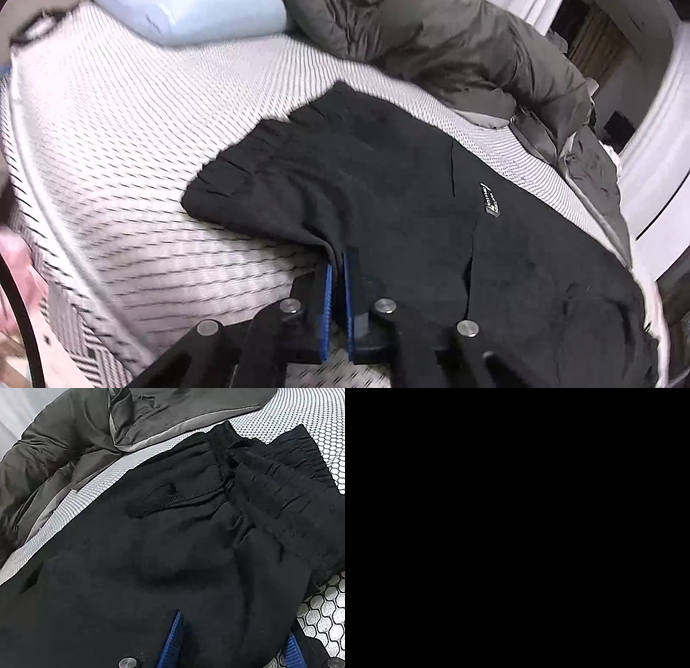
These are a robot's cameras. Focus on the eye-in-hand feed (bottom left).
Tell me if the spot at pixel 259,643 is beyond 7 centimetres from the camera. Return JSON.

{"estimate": true}

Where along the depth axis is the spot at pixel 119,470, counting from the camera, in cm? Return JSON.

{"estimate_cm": 53.9}

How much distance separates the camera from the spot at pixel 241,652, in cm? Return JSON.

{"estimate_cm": 9.9}

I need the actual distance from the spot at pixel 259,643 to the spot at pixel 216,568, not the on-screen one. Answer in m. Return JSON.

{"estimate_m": 0.055}

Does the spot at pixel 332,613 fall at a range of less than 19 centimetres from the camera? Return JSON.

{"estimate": true}

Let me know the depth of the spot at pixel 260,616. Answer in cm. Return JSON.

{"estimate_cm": 10.6}

